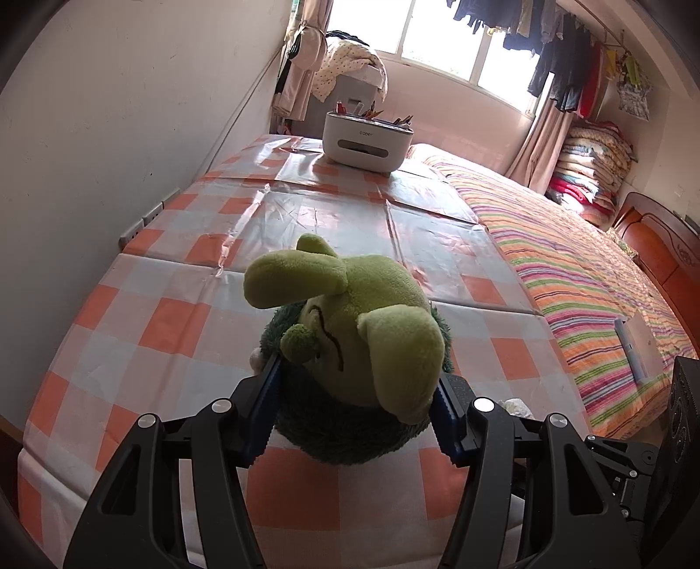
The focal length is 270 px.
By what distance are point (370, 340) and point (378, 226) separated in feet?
1.085

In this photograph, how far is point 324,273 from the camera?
0.089m

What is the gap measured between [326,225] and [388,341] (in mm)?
309

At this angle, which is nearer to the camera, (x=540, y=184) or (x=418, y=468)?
(x=418, y=468)

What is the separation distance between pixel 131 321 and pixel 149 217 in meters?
0.466

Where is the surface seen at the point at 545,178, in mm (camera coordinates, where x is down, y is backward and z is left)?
(-1092, -2001, -1929)

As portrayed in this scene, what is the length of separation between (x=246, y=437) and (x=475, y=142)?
9.508ft

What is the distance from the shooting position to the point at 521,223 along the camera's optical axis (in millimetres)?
620

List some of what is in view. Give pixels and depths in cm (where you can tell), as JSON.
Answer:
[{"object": "wall", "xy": [109, 131]}, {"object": "green plush toy", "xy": [350, 346], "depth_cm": 8.9}, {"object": "striped bed", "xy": [582, 285], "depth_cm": 43.5}, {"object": "orange-checked tablecloth", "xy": [183, 315], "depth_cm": 20.3}, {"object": "white bin", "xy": [367, 142], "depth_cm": 52.9}, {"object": "tissue", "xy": [516, 407], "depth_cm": 13.8}]

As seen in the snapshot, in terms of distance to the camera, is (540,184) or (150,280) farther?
(540,184)

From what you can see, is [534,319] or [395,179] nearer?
[534,319]

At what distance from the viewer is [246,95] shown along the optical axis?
2.655ft

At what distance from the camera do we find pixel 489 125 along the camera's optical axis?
6.765ft

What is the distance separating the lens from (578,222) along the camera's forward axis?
110.8 cm

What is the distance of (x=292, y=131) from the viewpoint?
1654 mm

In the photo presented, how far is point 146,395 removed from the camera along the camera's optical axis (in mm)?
142

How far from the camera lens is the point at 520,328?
0.289m

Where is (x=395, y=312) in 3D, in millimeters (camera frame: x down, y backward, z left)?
(7, -80, -13)
